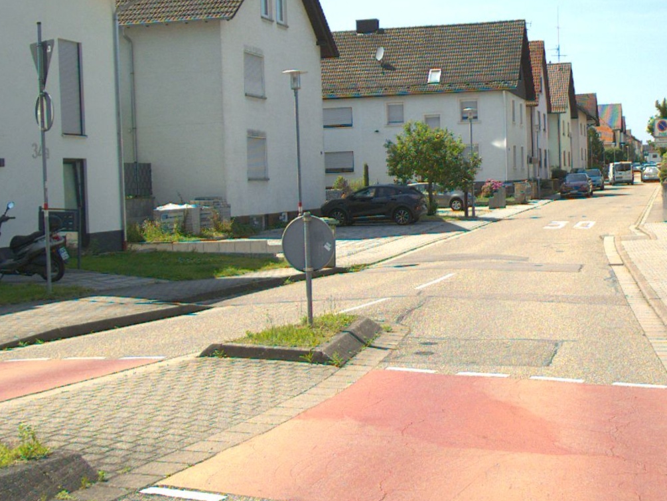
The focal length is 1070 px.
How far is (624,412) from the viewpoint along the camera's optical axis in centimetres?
806

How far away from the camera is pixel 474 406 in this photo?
8.34 meters

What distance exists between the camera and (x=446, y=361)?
10721mm

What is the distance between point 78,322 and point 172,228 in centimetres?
1859

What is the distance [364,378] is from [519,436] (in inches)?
102

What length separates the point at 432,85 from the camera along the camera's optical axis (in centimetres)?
6813

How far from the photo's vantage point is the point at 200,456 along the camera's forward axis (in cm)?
701

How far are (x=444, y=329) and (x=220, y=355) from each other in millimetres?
3296

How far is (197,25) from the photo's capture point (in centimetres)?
3607

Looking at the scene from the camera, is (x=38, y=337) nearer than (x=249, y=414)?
No

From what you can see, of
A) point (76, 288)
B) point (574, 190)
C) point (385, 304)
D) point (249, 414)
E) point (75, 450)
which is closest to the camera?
point (75, 450)

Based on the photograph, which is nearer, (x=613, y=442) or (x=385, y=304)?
(x=613, y=442)

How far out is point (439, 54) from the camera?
70069mm

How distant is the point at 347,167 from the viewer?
69969 mm

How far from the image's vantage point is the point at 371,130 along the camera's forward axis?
6923 cm

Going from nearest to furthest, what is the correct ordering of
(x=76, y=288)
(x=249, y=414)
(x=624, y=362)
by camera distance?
(x=249, y=414) < (x=624, y=362) < (x=76, y=288)

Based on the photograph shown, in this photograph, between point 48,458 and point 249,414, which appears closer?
point 48,458

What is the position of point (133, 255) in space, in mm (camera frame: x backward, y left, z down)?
(-28081, 5059, 115)

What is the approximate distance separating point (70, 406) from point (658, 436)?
14.7ft

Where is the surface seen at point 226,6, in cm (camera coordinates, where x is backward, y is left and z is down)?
(-3609, 355, -777)

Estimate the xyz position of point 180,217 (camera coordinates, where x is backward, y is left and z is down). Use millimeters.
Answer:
(-33544, 4662, -970)

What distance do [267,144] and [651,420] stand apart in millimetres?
32693

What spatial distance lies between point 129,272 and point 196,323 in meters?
7.42
